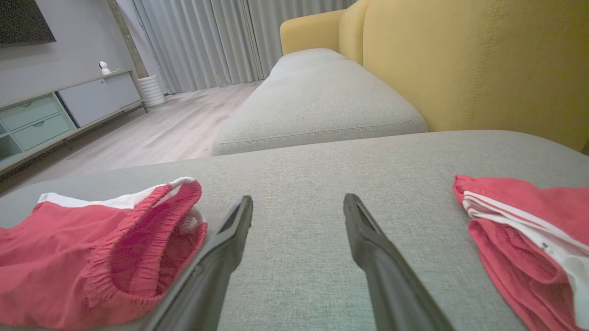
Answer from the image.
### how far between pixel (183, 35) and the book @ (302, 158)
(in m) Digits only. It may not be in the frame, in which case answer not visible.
not visible

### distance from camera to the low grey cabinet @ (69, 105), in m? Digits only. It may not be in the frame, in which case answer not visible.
1.82

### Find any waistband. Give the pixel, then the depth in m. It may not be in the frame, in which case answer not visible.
(138, 238), 0.16 m

